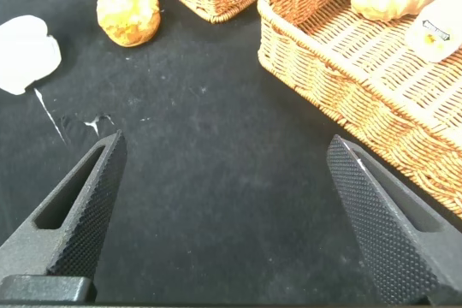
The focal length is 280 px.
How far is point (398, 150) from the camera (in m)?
0.224
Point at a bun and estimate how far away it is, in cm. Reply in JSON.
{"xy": [130, 20], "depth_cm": 33.6}
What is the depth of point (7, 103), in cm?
35.8
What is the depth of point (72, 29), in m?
0.402
